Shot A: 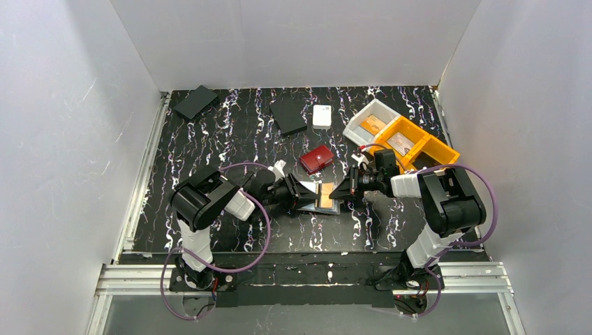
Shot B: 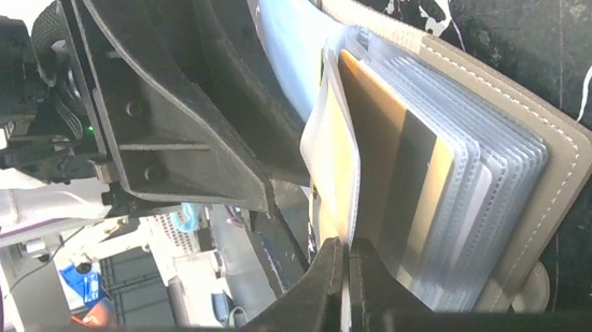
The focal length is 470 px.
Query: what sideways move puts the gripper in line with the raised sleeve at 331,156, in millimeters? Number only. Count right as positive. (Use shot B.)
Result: 1
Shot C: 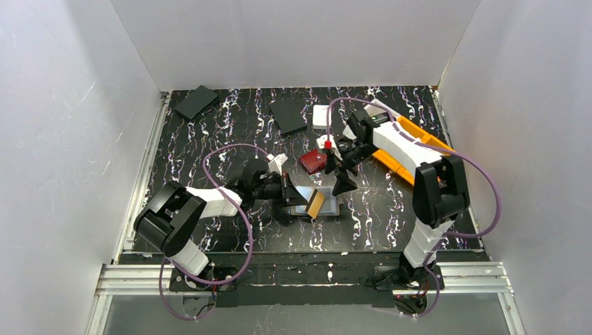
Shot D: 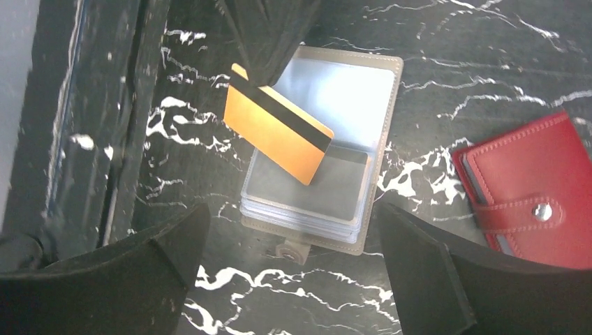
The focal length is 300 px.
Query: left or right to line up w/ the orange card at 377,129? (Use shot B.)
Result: right
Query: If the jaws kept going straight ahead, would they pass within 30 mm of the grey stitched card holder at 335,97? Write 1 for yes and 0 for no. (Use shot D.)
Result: 0
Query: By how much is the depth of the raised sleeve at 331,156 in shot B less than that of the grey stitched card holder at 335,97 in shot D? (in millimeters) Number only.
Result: 93
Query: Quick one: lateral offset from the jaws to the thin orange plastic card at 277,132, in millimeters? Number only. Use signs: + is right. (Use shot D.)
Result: -4
